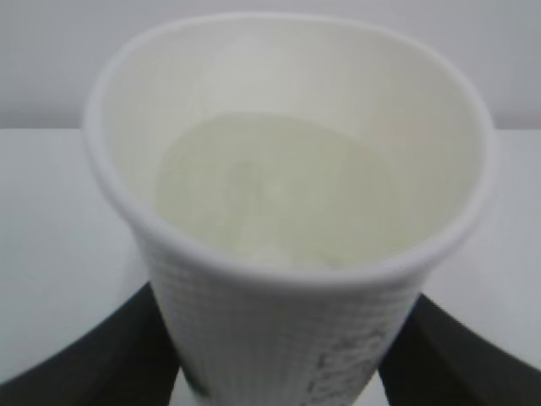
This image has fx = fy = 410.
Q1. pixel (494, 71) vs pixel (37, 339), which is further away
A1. pixel (494, 71)

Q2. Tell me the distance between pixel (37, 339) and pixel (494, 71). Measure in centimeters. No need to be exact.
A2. 33

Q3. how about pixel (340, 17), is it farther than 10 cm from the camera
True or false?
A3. true

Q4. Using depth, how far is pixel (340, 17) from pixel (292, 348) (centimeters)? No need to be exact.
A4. 25

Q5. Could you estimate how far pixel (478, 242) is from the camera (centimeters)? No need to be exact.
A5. 22

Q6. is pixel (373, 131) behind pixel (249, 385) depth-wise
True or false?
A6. true

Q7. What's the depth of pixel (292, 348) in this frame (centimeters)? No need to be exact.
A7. 7

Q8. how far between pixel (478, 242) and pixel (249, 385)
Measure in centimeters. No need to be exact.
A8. 17

